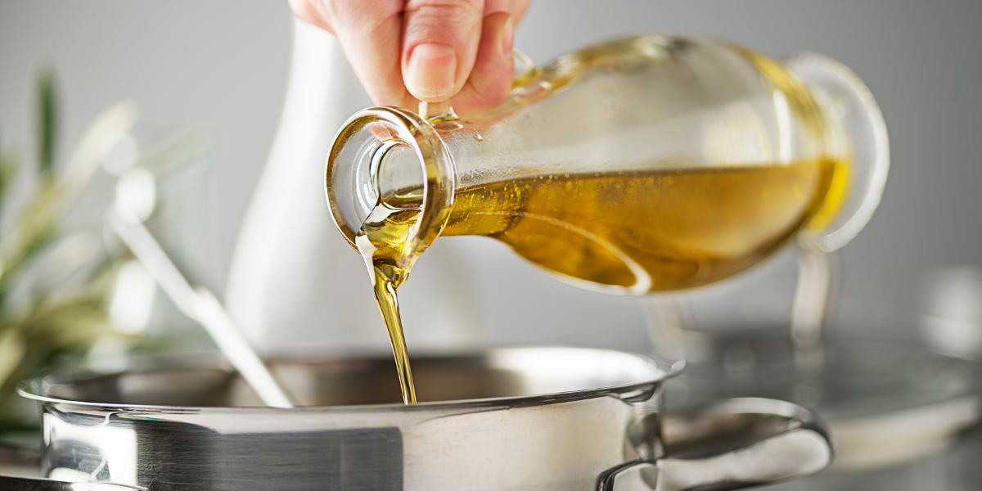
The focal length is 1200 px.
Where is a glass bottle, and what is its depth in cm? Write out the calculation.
Location: (624, 165)
Endpoints: (326, 185), (888, 146)
Size in the image = √((888 − 326)² + (185 − 146)²) = 563 px
True size ≈ 16.5 cm
Distance = focal length × true size ÷ size in the image = 1200 × 16.5 ÷ 563 = 35.2 cm
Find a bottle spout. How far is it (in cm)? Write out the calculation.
Location: (389, 172)
Endpoints: (339, 132), (447, 215)
Size in the image = √((447 − 339)² + (215 − 132)²) = 136 px
True size ≈ 3.3 cm
Distance = focal length × true size ÷ size in the image = 1200 × 3.3 ÷ 136 = 29.1 cm
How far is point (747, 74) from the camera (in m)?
0.38
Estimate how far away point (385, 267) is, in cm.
29.7
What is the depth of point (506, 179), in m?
0.31
